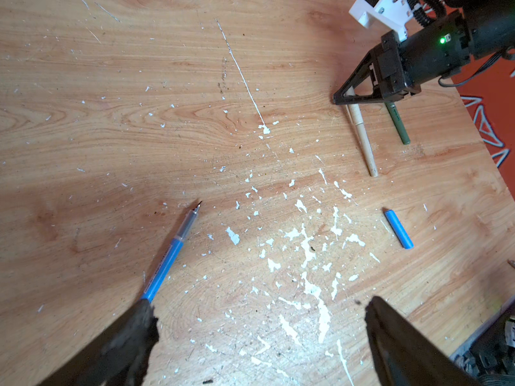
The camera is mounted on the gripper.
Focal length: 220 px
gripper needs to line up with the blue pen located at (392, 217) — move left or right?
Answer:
right
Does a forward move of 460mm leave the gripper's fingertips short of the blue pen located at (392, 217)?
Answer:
no
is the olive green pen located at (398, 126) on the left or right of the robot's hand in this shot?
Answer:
right
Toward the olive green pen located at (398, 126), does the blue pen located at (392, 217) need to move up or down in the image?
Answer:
up
